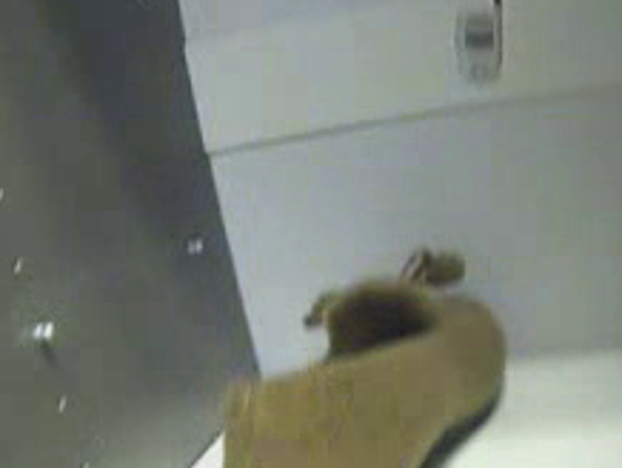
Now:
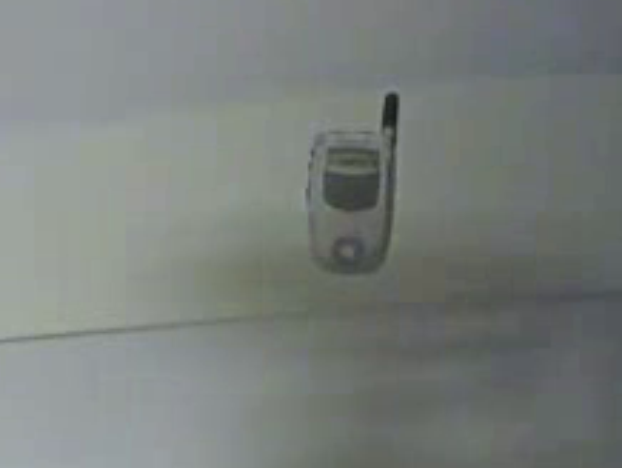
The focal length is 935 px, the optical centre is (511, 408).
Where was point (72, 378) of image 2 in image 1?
[316, 160]
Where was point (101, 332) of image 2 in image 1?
[336, 130]
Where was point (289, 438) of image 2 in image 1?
[449, 186]
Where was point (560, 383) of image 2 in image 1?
[605, 142]
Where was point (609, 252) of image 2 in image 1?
out of view
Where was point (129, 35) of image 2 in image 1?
out of view
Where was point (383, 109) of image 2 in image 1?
out of view
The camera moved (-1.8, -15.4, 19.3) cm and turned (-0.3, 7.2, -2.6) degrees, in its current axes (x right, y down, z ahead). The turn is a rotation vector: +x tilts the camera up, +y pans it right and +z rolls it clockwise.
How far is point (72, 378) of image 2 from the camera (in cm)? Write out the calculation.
Same point in image 1: (316, 160)
Lens distortion: too large to triangulate
Estimated depth: about 28.2 cm
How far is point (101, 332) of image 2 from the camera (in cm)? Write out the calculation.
Same point in image 1: (336, 130)
Lens distortion: too large to triangulate
Estimated depth: about 27.6 cm
